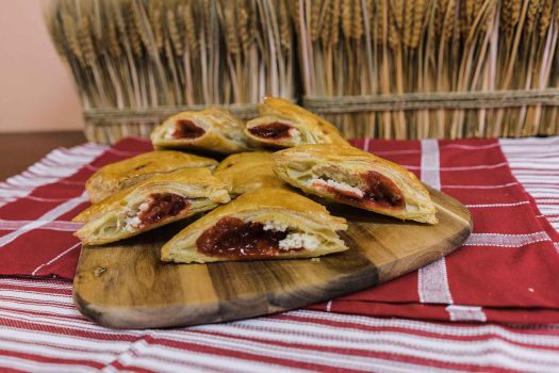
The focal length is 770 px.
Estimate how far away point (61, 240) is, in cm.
54.4
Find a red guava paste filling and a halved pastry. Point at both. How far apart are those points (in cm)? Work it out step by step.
Red guava paste filling: pixel (241, 240), depth ≈ 47.5 cm
Halved pastry: pixel (259, 230), depth ≈ 47.4 cm
Difference in the image plane ≈ 1.3 cm
Depth difference = 47.5 - 47.4 = 0.1 cm
Distance = √(difference in the image plane² + depth difference²) = √(1.3² + 0.1²) = 1.3 cm
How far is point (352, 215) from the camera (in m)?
0.522
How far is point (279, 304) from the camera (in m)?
0.438
